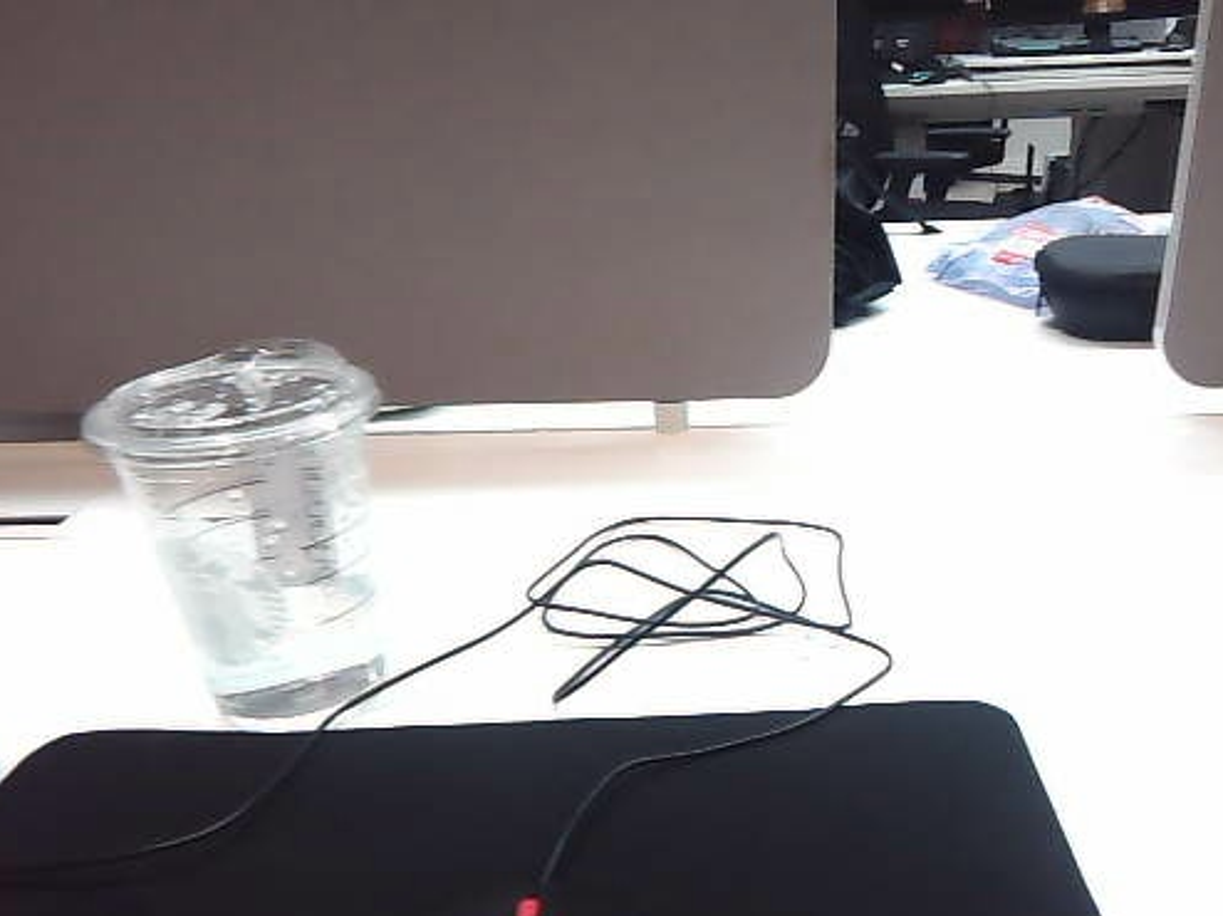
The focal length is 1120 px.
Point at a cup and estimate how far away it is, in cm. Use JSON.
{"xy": [238, 444], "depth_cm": 37.0}
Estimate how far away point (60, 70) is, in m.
0.61
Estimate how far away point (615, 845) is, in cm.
35.8
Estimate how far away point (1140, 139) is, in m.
2.87
